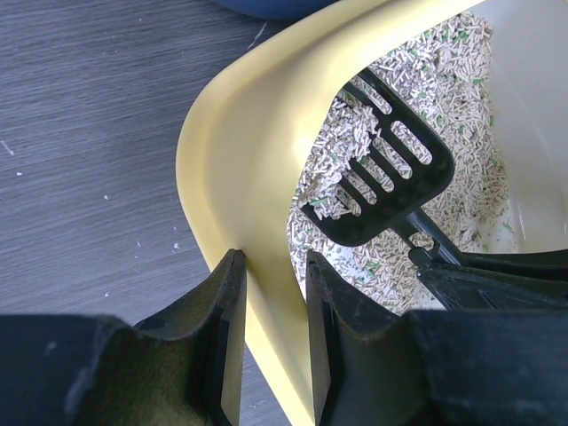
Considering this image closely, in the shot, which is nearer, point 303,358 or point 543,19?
point 303,358

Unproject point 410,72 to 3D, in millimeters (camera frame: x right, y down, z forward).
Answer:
(91, -104, 251)

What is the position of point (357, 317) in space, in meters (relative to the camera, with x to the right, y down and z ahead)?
(0.016, 0.023, 0.077)

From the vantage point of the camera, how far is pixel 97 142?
23.9 centimetres

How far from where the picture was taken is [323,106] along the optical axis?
128 millimetres

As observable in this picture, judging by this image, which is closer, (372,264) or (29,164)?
(29,164)

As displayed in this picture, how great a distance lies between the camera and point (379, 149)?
246 mm

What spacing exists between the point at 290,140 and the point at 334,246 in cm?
16.0

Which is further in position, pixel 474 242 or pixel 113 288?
pixel 474 242

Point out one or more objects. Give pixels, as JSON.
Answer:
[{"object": "litter box", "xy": [226, 115]}]

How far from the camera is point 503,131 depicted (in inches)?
11.59

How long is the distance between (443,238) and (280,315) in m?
0.138

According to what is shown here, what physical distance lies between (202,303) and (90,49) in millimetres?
223

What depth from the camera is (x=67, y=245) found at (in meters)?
0.245

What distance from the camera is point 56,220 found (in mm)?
241

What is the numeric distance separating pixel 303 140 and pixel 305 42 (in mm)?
51

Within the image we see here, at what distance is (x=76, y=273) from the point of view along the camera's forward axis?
25.0 cm

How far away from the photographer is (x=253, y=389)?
0.297 meters
